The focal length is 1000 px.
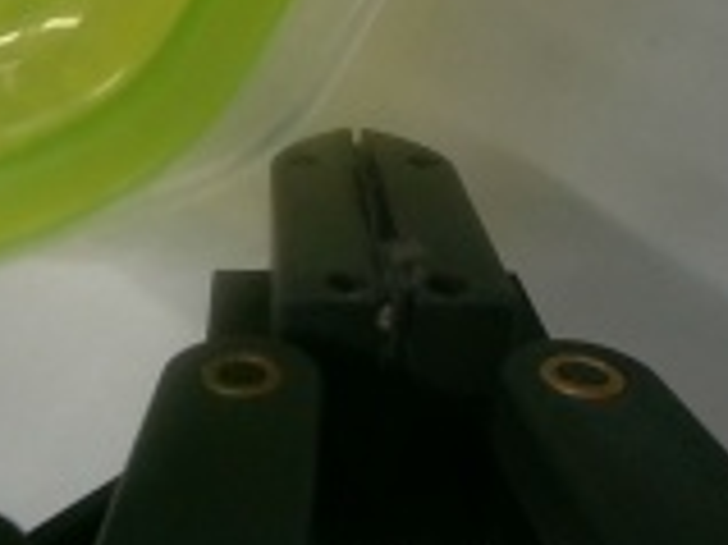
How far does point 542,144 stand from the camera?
0.129m

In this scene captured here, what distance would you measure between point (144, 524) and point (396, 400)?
0.027 m

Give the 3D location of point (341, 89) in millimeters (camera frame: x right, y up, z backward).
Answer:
(-3, 24, -128)

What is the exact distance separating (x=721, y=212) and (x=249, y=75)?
6.0 cm

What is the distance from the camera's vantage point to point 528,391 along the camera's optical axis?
7.3 centimetres

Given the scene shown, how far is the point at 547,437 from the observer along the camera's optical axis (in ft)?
0.224

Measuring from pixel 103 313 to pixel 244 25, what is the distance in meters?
0.046

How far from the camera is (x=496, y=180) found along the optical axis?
12.9 cm

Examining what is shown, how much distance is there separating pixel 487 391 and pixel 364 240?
17 millimetres

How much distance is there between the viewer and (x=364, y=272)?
8.3 cm

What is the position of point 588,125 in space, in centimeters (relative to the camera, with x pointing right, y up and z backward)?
(2.8, 1.9, -12.8)

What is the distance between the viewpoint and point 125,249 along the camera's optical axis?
137mm

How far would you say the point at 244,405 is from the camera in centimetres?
7.0

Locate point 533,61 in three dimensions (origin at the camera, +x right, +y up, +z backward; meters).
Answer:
(0.022, 0.028, -0.132)

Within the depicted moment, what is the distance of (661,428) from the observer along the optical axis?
0.070 meters

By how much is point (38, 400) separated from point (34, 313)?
0.043 ft

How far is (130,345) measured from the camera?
139 mm
